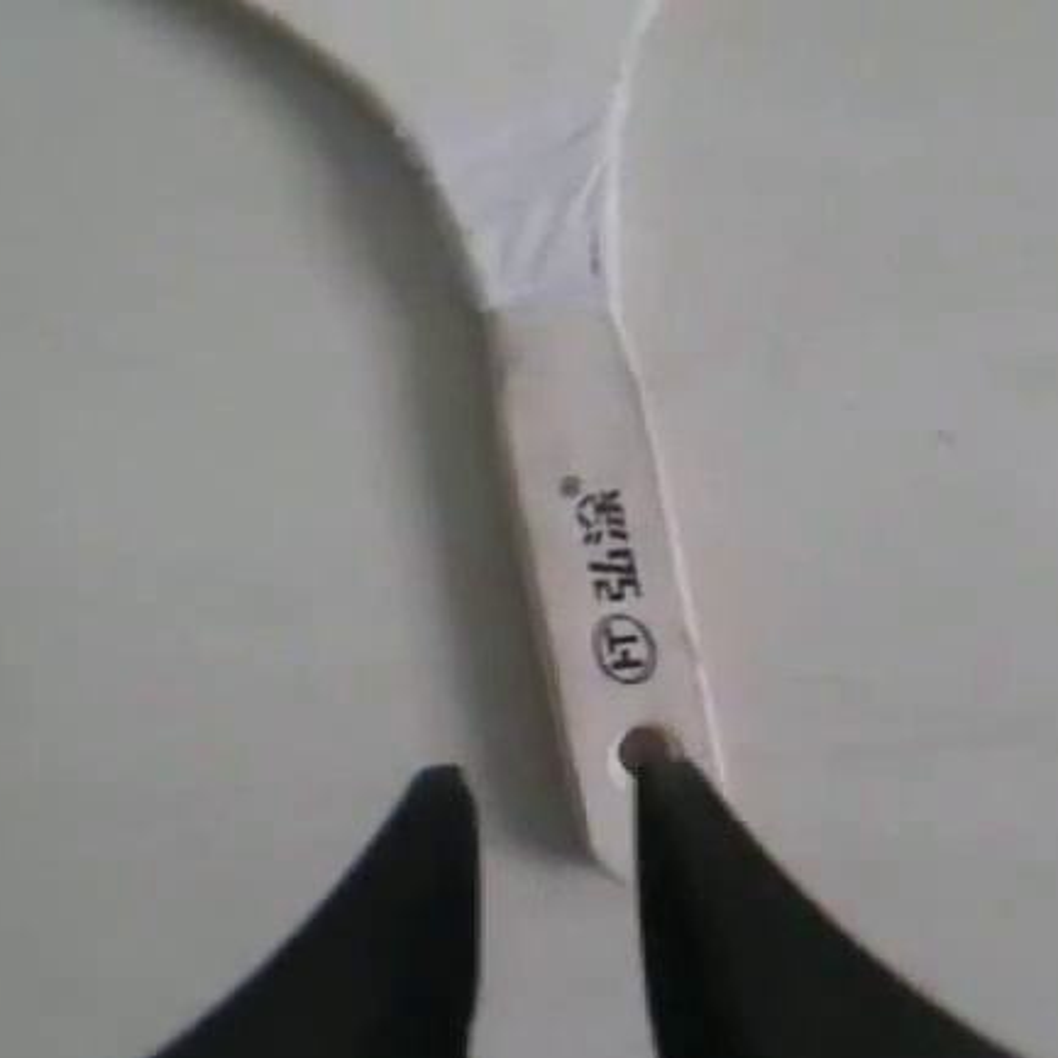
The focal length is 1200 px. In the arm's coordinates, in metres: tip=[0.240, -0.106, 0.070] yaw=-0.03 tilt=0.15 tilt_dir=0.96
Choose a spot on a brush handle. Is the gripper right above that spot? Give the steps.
Brush handle: pixel (597, 541)
Spot straight below the gripper: (509, 601)
Offset right in the picture ≈ 0.013 m
Offset up in the picture ≈ 0.013 m
Picture right, in the arm's axes = (cos(yaw), sin(yaw)) = (cos(-0.03), sin(-0.03)) = (1.000, -0.030)
Picture up, in the arm's axes = (-sin(yaw), cos(yaw)) = (0.030, 1.000)
Move = offset right × picture right + offset up × picture up = 0.013 × (1.000, -0.030) + 0.013 × (0.030, 1.000) = (0.013, 0.013) m
New position = tip + move = (0.240, -0.106) + (0.013, 0.013) = (0.253, -0.093) m
Length of the move = √(0.013² + 0.013²) = 0.018 m
Lined up (within 0.02 m)? 0.018 < 0.02, so yes
